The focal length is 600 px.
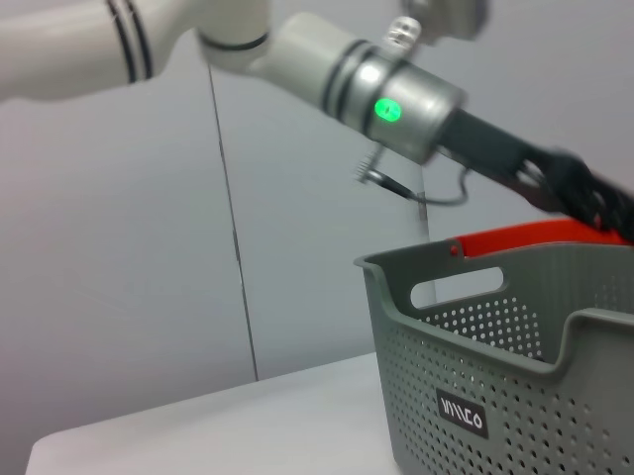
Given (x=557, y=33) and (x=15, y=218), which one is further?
(x=15, y=218)

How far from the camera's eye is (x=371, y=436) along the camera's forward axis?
0.636m

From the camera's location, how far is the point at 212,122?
83.6cm

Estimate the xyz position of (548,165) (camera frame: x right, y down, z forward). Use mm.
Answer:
(180, -59, 482)

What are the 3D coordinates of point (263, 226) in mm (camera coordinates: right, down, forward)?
(-88, -20, 876)

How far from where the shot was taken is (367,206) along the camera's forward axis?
91.4cm

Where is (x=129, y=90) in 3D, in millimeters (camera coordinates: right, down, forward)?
(-256, -198, 800)

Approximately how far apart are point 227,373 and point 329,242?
0.246 metres

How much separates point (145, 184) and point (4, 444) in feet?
1.316

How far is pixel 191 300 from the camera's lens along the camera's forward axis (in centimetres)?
86.3

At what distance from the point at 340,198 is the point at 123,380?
40.6cm

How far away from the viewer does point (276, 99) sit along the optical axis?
855 mm

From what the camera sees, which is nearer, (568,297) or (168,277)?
(568,297)

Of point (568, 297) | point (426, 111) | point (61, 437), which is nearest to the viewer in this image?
point (426, 111)

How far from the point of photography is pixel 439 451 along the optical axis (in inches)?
18.30

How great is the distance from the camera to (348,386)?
2.572ft

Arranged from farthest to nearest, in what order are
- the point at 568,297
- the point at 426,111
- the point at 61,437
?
the point at 61,437 > the point at 568,297 > the point at 426,111

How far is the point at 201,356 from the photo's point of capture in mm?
877

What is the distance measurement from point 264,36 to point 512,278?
34.6 cm

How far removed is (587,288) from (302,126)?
44.9 centimetres

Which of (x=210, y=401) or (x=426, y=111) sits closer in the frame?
(x=426, y=111)

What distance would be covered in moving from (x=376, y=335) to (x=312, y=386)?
293 millimetres

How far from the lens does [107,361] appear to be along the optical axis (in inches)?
33.17
